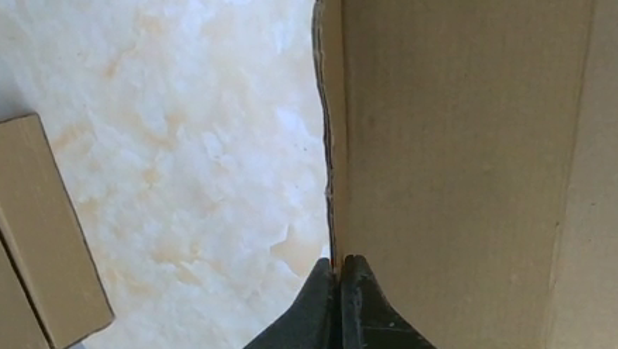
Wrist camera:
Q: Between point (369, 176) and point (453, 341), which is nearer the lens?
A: point (369, 176)
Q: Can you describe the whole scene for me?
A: A dark two-fingered gripper reaches in from the bottom of the view, its tips at the edge of a brown cardboard piece that fills the right side. A pale surface with a marbled, peach-tinted pattern shows in the middle. Another brown cardboard item, with a dark gap running along it, sits at the left edge.
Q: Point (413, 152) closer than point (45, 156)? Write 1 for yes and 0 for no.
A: 1
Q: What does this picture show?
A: It shows a dark gripper at the edge of an open piece of brown cardboard, with another cardboard item off to the left on a pale marbled surface.
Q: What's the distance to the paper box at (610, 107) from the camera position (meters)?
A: 0.195
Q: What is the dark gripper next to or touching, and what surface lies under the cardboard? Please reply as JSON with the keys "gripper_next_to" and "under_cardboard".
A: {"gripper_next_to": "the edge of an upright cardboard flap", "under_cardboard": "a pale, marbled surface"}
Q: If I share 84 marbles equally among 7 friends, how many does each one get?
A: Each friend gets 12 marbles.
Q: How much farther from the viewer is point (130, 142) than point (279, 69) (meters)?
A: 0.103
